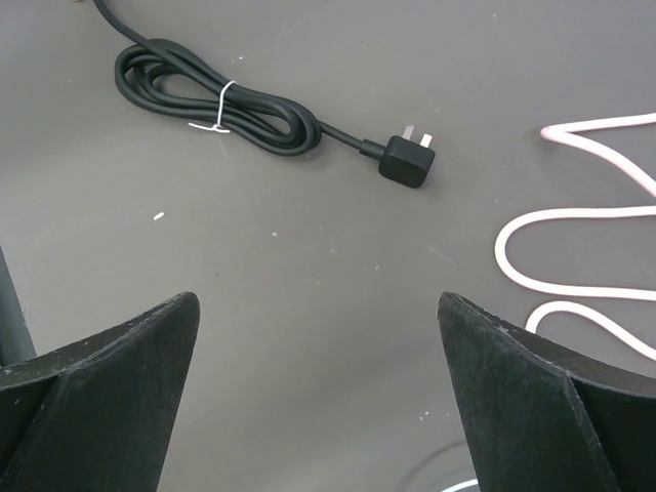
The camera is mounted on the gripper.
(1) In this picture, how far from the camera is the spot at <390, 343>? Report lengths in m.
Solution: About 0.291 metres from the camera.
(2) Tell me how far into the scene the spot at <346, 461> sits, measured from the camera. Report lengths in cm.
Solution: About 27.9 centimetres.
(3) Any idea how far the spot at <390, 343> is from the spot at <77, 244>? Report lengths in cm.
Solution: Just about 24.5 centimetres.
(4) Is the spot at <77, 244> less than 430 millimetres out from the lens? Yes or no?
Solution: yes
